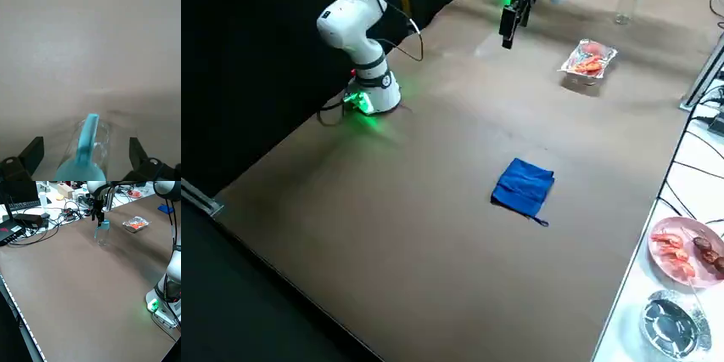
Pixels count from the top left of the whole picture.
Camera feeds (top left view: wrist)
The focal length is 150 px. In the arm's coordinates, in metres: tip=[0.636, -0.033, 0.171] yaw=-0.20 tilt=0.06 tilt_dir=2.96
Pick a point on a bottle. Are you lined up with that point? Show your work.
Bottle: at (97, 140)
Where the gripper would land: (90, 128)
Gap right in the picture ≈ 0.001 m
Gap up in the picture ≈ -0.085 m
Picture right, in the arm's axes = (cos(yaw), sin(yaw)) = (cos(-0.20), sin(-0.20)) = (0.980, -0.199)
Picture up, in the arm's axes = (-sin(yaw), cos(yaw)) = (0.199, 0.980)
Move = gap right × picture right + gap up × picture up = 0.001 × (0.980, -0.199) + (-0.085) × (0.199, 0.980) = (-0.016, -0.083) m
Target = tip + move = (0.636, -0.033) + (-0.016, -0.083) = (0.620, -0.116) m
Distance to move = √((-0.016)² + (-0.083)²) = 0.085 m
Lined up (within 0.02 m)? 0.085 ≥ 0.02, so no
